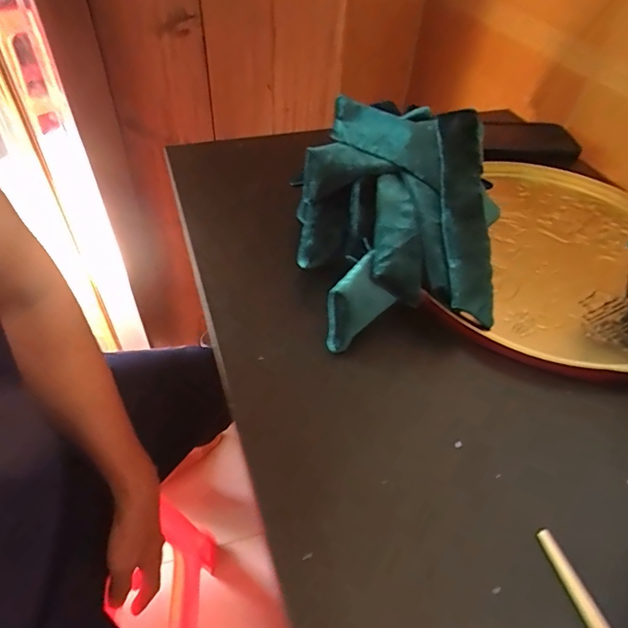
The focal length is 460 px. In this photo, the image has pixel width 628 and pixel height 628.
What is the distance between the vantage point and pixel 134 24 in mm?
628

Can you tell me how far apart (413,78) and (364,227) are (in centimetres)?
91.6

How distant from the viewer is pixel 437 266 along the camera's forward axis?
35.3 cm

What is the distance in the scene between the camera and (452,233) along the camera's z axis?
0.36m

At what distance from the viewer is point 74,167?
2.183 ft

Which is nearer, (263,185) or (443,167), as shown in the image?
(443,167)

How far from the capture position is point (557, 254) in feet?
1.44

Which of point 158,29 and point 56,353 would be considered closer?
point 56,353

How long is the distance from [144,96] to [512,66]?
1.936 feet

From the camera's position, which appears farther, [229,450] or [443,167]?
[229,450]

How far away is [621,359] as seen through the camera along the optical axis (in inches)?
14.04

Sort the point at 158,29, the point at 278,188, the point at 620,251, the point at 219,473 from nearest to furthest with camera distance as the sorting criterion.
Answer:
the point at 620,251 < the point at 278,188 < the point at 158,29 < the point at 219,473

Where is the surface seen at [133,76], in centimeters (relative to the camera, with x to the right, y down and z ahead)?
(-27.1, -35.6, 67.9)

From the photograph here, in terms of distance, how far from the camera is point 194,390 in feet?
2.27

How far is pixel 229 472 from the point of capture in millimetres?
1003

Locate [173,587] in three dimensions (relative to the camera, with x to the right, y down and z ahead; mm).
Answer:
(-216, 420, 702)

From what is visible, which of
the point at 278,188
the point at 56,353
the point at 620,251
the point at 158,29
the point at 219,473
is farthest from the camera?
the point at 219,473

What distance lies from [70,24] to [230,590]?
0.97 m

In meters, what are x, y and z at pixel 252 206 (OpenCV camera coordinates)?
(-0.084, -0.147, 0.620)

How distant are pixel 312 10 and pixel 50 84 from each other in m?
0.36

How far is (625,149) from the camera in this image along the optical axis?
754 mm

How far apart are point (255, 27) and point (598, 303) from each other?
575 millimetres

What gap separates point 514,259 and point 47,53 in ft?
1.94
